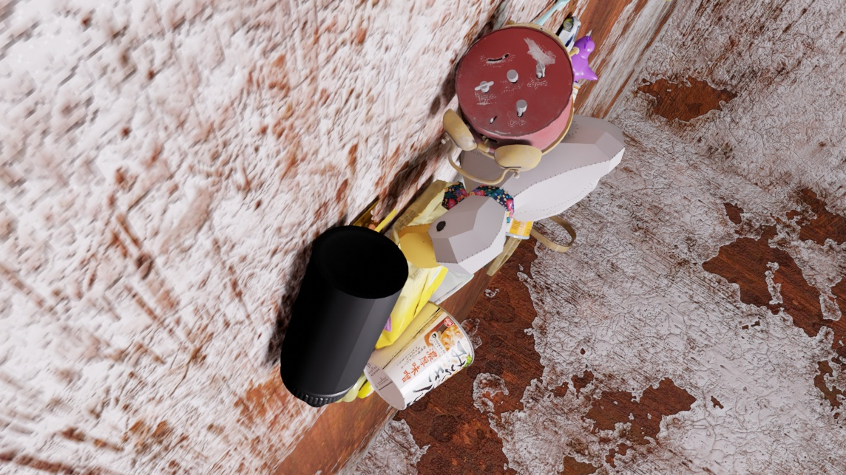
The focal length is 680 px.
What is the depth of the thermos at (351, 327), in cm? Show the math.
Opposite edges: (373, 231), (296, 397)
True span across the view ~ 17.7 cm
Span in pixels = sqrt((373 - 296)**2 + (397 - 231)**2) = 183 px
Distance = focal length * true span / span in pixels = 680 * 17.7 / 183 = 65.8 cm
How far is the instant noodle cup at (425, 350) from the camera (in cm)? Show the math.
Opposite edges: (378, 395), (459, 323)
True span across the view ~ 15.5 cm
Span in pixels = sqrt((459 - 378)**2 + (395 - 323)**2) = 108 px
Distance = focal length * true span / span in pixels = 680 * 15.5 / 108 = 97.6 cm
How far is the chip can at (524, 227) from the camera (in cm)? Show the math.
Opposite edges: (575, 81), (517, 238)
True span across the view ~ 22.6 cm
Span in pixels = sqrt((575 - 517)**2 + (238 - 81)**2) = 167 px
Distance = focal length * true span / span in pixels = 680 * 22.6 / 167 = 92.0 cm
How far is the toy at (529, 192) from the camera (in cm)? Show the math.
Opposite edges: (423, 228), (620, 160)
True span across the view ~ 23.0 cm
Span in pixels = sqrt((620 - 423)**2 + (228 - 160)**2) = 208 px
Distance = focal length * true span / span in pixels = 680 * 23.0 / 208 = 75.2 cm
